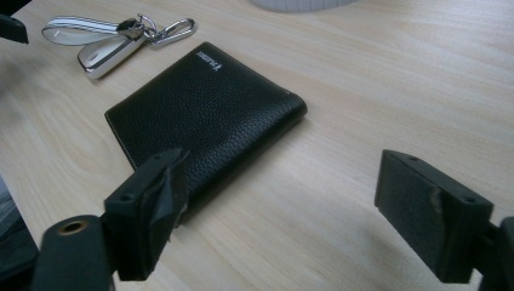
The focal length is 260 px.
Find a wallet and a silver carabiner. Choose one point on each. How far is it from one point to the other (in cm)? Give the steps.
Wallet: at (209, 109), depth: about 16.5 cm
Silver carabiner: at (181, 29), depth: about 24.7 cm
Gap in the image plane: about 9.6 cm
Depth gap = 24.7 - 16.5 = 8.2 cm
Straight-line distance = sqrt(gap in the image plane^2 + depth gap^2) = sqrt(9.6^2 + 8.2^2) = 12.6 cm
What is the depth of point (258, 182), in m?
0.148
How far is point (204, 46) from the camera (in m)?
0.201
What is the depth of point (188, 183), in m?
0.141
